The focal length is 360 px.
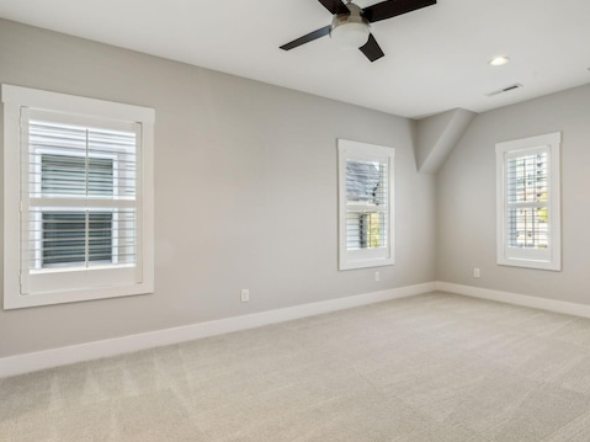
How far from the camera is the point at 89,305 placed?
311 centimetres

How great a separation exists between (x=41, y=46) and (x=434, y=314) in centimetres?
470

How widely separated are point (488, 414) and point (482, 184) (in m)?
3.83

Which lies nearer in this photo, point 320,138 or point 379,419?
point 379,419

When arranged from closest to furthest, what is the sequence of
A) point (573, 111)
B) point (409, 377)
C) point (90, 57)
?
point (409, 377) → point (90, 57) → point (573, 111)

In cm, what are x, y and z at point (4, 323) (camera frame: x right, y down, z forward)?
(-218, 77, 281)

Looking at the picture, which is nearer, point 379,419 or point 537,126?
point 379,419

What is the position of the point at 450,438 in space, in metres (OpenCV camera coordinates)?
(0.83, 1.17, 1.89)

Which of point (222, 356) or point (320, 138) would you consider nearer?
point (222, 356)

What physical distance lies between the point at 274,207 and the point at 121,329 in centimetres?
193

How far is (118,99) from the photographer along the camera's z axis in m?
3.27

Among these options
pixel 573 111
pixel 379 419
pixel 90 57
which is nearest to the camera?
pixel 379 419

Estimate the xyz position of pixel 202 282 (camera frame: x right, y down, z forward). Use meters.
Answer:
(-0.91, 0.62, 3.64)

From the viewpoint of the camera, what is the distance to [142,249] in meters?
3.33

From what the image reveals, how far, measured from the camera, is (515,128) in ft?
15.7

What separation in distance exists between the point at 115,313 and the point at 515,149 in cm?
508

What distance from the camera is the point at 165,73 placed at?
3497mm

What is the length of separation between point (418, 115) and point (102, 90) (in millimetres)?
4101

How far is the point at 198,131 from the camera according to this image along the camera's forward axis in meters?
3.65

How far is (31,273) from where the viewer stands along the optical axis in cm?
291

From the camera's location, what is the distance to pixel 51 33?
3023mm

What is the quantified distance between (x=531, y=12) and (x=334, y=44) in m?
1.51

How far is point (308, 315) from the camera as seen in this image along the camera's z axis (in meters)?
4.34
